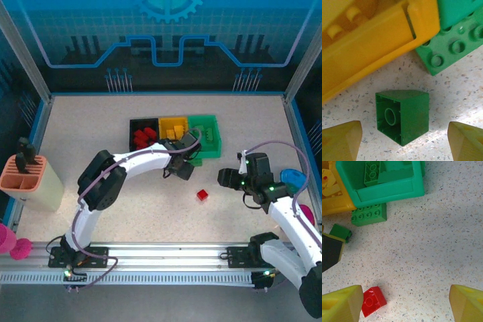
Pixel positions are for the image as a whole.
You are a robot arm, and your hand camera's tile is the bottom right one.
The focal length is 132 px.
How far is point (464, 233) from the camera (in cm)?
18.9
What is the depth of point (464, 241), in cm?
18.7
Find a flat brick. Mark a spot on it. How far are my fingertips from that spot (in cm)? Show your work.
Where the fingertips would meet: at (406, 291), depth ≈ 9.3 cm
Flat brick: at (369, 213), depth ≈ 22.8 cm
Ahead = object depth - fingertip depth = 22.8 - 9.3 = 13.5 cm
Right of the fingertips ≈ -6.2 cm
Down from the fingertips ≈ -8.5 cm
Distance = √(ahead² + right² + down²) = √(13.5² + (-6.2)² + (-8.5)²) = 17.1 cm
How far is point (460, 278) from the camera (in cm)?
17.9
